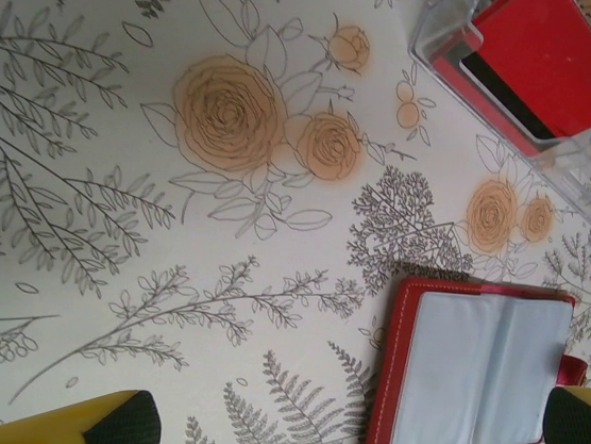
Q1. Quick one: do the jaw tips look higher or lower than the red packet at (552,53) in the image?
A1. lower

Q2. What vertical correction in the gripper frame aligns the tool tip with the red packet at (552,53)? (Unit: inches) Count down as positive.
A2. -2.9

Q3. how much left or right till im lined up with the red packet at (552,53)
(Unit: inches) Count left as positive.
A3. -3.3

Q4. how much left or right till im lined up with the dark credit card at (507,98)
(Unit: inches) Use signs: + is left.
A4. -2.9

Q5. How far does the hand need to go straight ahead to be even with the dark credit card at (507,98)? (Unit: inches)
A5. 5.3

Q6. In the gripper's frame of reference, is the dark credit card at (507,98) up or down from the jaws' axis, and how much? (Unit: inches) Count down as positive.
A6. -2.1

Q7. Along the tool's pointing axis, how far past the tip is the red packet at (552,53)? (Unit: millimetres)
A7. 118

